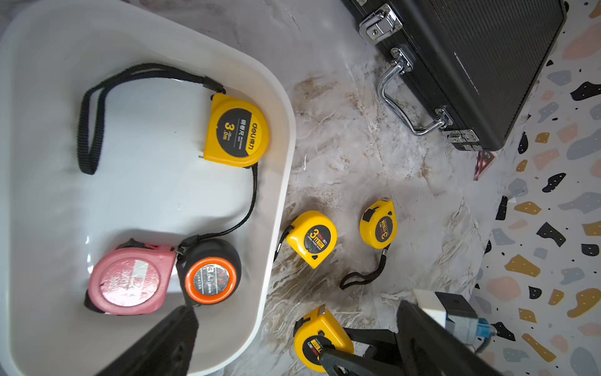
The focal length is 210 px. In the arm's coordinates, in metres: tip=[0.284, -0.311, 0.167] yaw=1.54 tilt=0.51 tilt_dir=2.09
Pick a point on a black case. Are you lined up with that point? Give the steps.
Black case: at (476, 46)
Going straight down, the gripper lands at: (237, 216)
Offset right in the image ≈ 0.258 m
Offset up in the image ≈ 0.172 m
Image right, in the arm's axes = (cos(yaw), sin(yaw)) = (cos(1.54), sin(1.54)) = (0.031, 1.000)
Image up, in the arm's axes = (-sin(yaw), cos(yaw)) = (-1.000, 0.031)
Move = offset right × image right + offset up × image up = 0.258 × (0.031, 1.000) + 0.172 × (-1.000, 0.031) = (-0.164, 0.263) m
New position = tip + move = (0.284, -0.311) + (-0.164, 0.263) = (0.120, -0.048) m
Distance to move = √((-0.164)² + 0.263²) = 0.310 m
Lined up (within 0.02 m)? 0.310 ≥ 0.02, so no
